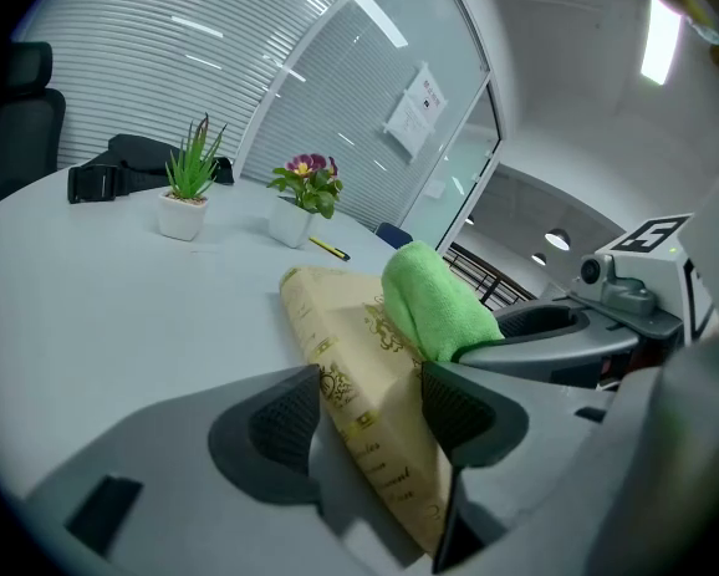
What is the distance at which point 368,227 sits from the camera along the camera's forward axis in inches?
45.71

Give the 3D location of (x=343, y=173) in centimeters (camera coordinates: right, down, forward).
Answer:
(-8.1, -56.1, 82.3)

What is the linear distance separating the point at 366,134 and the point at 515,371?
1.03 m

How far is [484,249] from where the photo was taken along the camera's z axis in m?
3.27

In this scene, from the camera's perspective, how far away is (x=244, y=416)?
0.05 m

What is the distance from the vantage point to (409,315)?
112 mm

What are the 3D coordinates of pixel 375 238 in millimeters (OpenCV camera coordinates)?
(62, -201, 734)

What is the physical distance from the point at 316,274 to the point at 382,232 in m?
0.90

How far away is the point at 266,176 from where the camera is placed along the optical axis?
636mm

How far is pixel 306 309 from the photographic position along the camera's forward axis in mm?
130

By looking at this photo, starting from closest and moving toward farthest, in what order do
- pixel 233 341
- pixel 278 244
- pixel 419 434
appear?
pixel 419 434, pixel 233 341, pixel 278 244

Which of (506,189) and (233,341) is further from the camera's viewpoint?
(506,189)

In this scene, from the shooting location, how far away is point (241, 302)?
5.89 inches

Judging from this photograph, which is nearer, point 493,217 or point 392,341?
point 392,341

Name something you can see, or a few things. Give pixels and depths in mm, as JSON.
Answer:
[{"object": "book", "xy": [338, 334], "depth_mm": 115}]

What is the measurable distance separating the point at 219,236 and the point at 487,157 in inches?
99.80

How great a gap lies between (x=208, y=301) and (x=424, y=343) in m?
0.16

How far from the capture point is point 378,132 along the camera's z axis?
75.8cm
